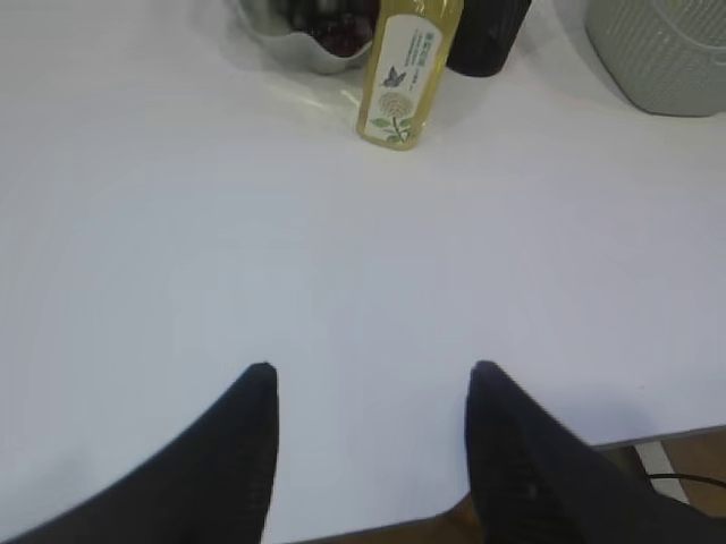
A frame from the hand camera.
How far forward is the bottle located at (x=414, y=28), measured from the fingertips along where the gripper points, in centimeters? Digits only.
34.2
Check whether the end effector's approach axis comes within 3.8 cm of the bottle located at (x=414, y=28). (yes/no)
No
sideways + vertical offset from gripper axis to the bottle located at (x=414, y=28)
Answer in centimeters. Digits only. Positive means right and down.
3.3, -7.9
